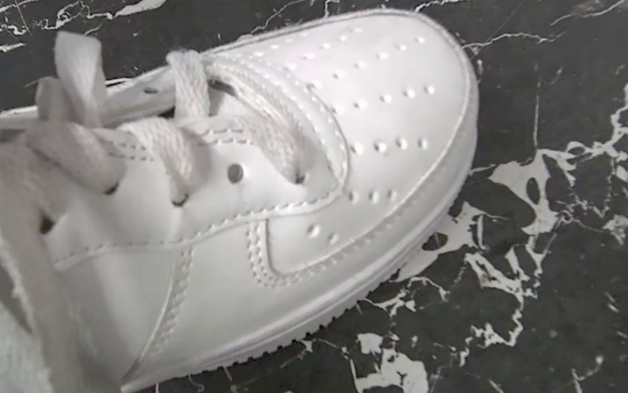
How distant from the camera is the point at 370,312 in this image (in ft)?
0.57

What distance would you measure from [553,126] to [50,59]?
211 millimetres

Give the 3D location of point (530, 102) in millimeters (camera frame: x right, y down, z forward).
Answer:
(85, -35, 219)

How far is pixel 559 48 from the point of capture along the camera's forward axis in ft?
0.77

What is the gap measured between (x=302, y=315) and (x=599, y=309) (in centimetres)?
10.4

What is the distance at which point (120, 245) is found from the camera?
0.10 m

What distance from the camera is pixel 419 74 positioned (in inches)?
6.00

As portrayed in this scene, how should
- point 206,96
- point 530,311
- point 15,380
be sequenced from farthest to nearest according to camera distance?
point 530,311 → point 206,96 → point 15,380

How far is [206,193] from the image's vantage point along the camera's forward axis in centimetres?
11.0

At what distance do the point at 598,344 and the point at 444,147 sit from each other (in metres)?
0.08

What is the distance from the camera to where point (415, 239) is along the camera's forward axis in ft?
0.52

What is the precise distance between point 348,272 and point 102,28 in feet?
0.52

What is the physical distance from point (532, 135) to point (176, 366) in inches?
6.25

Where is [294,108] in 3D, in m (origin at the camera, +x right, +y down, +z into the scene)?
(-0.006, -0.020, 0.125)

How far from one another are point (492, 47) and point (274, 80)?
0.447 feet

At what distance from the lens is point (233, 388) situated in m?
0.16

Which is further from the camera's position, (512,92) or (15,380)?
(512,92)

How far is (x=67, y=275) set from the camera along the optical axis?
0.09 m

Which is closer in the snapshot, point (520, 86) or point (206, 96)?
point (206, 96)

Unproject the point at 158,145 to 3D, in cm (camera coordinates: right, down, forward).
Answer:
(-3.3, -1.0, 10.3)

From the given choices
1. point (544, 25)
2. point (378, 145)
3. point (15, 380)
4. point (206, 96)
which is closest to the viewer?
point (15, 380)

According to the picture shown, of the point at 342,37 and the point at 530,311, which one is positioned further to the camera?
the point at 530,311

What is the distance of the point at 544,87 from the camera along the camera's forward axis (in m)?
0.22
